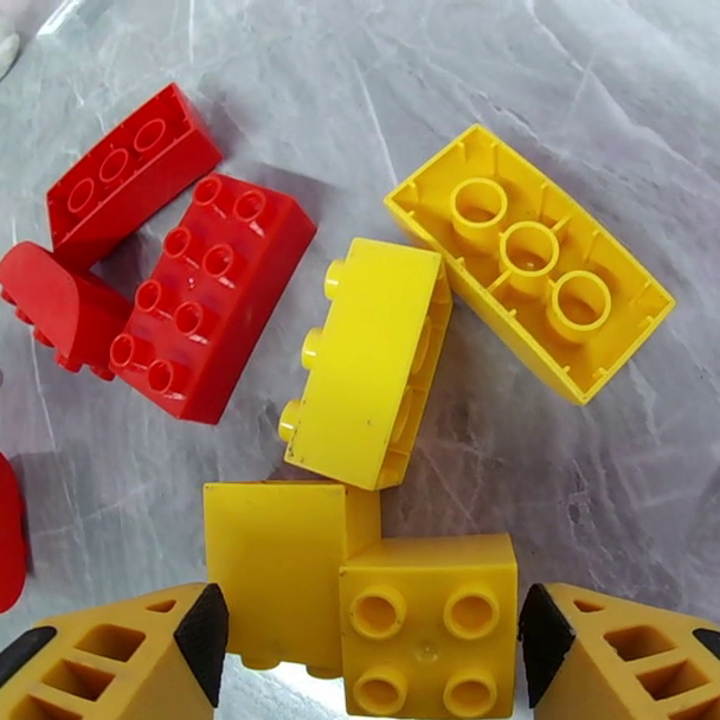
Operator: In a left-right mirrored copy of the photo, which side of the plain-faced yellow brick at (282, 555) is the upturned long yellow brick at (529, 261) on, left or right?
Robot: Left.
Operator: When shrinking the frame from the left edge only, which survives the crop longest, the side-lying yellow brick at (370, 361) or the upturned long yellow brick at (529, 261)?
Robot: The upturned long yellow brick.
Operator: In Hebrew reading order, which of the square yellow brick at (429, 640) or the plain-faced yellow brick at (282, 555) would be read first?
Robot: The square yellow brick.
